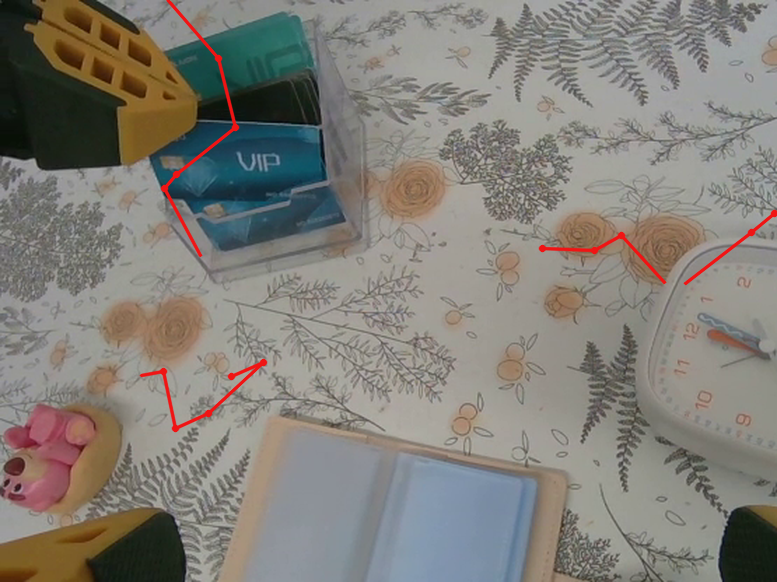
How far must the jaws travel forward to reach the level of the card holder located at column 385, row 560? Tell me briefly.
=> About 4.5 inches, forward only.
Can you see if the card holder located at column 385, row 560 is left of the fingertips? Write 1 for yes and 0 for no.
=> 1
